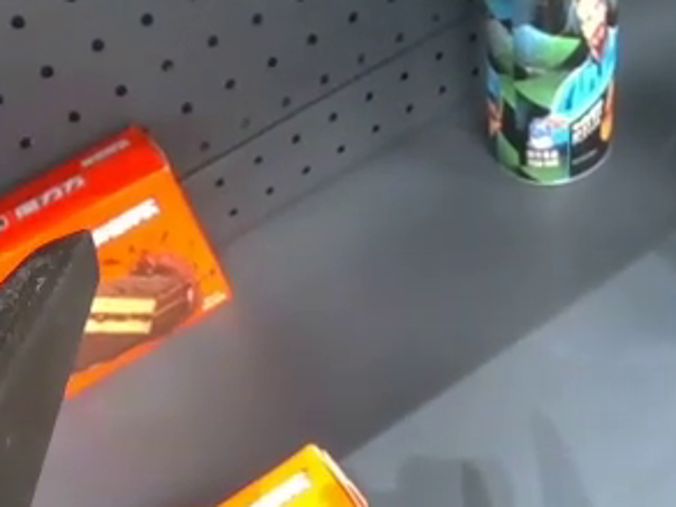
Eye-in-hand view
**Any idea how far pixel (x=24, y=313) is from pixel (x=332, y=299)? [cm] Digits only.**
29.9

**How much distance separates the camera from pixel (x=570, y=311)? [cm] Digits only.**
37.2

**Between pixel (x=24, y=313) and pixel (x=320, y=188), which is at greater depth?**
pixel (x=320, y=188)

**How much is the distance from pixel (x=40, y=325) to pixel (x=357, y=234)? [cm] Digits only.**
32.7

**Check whether pixel (x=332, y=299) lies at a greater depth than pixel (x=40, y=325).**
yes

**If you stretched a string from pixel (x=570, y=311) straight to pixel (x=320, y=188), how long would it be? [cm] Digits only.**
15.8

